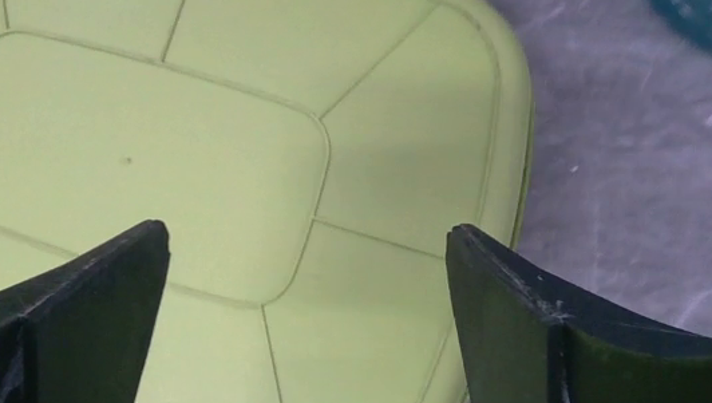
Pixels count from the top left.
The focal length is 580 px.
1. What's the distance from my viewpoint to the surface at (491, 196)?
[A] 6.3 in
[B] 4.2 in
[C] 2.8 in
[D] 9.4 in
D
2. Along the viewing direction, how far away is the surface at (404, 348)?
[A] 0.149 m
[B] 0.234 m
B
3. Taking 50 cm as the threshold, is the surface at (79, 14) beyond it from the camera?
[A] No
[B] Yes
A
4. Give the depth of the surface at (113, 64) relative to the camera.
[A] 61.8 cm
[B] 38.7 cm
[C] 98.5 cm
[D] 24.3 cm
D
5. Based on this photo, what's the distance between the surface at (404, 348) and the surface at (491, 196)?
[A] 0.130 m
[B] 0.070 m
B
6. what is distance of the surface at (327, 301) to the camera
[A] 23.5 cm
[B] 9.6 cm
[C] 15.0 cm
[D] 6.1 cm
A
